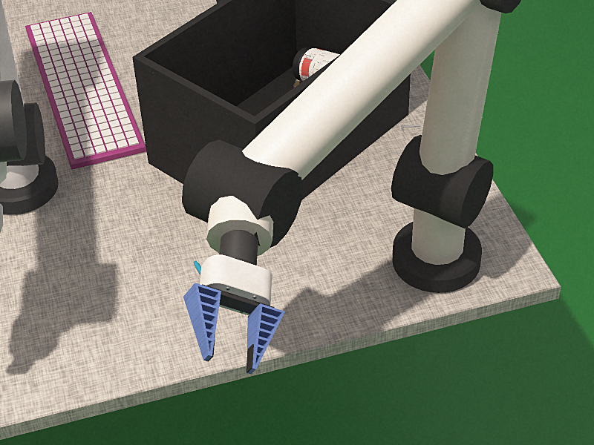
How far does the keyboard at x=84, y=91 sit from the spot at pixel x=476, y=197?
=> Estimated: 0.80 metres.
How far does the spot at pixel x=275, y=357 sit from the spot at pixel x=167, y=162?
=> Estimated: 0.43 metres.
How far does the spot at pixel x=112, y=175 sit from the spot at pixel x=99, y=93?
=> Estimated: 0.21 metres.
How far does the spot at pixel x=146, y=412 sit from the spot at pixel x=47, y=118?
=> Estimated: 0.68 metres.
